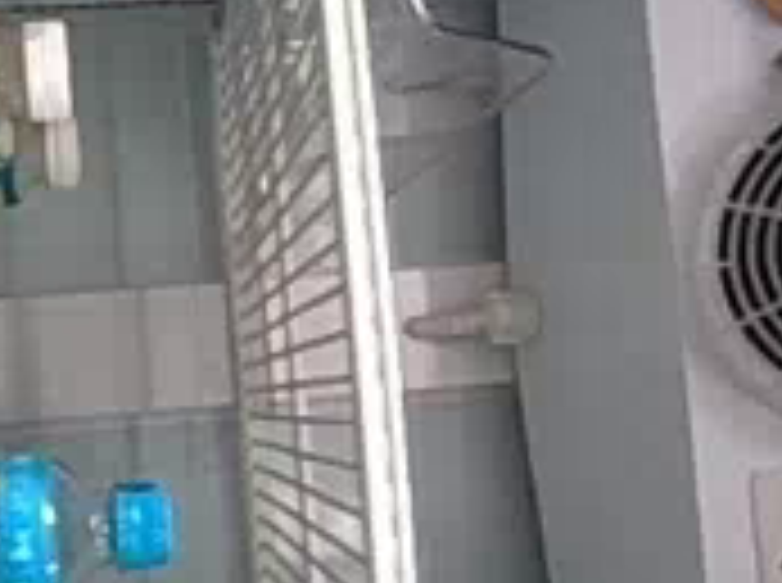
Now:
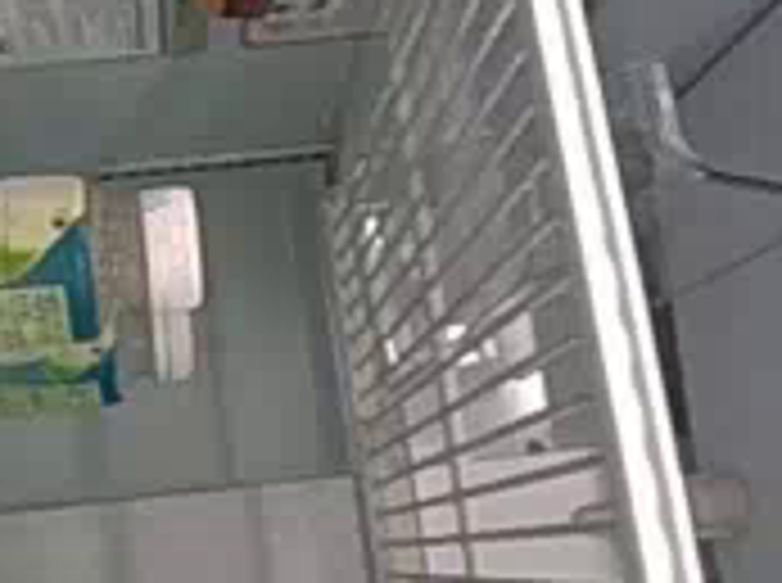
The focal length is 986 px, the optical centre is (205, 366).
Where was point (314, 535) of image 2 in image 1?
[188, 331]
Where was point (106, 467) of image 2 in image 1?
[14, 269]
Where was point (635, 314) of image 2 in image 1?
[362, 129]
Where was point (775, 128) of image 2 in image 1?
out of view
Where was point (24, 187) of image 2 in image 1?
out of view
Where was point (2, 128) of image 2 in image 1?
out of view
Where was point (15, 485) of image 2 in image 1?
out of view
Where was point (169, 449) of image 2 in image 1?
[69, 255]
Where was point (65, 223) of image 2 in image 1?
out of view
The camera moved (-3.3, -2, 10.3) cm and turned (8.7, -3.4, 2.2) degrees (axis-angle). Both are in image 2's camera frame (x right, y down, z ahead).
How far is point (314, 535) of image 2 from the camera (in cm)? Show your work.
Same point in image 1: (188, 331)
Lens distortion: small
Corrected for the turn = (188, 331) rotated by (-8.7, 3.4, -2.2) degrees = (248, 481)
Shift in x = 248 - 314 = -66 px
Pixels from centre = 248 - 205 = 43 px
Depth = (focal length * move right - pixels from centre * move ahead) / shift = (986 * (-3.3) - 43 * 10.3) / (-66) = (-3253.8 - 442.9) / (-66) = -3696.7 / (-66) = 56.0 cm
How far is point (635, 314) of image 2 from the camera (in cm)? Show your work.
Same point in image 1: (362, 129)
Lens distortion: small
Corrected for the turn = (362, 129) rotated by (-8.7, 3.4, -2.2) degrees = (412, 274)
Shift in x = 412 - 635 = -223 px
Pixels from centre = 412 - 205 = 207 px
Depth = (focal length * move right - pixels from centre * move ahead) / shift = (986 * (-3.3) - 207 * 10.3) / (-223) = (-3253.8 - 2132.1) / (-223) = -5385.9 / (-223) = 24.2 cm
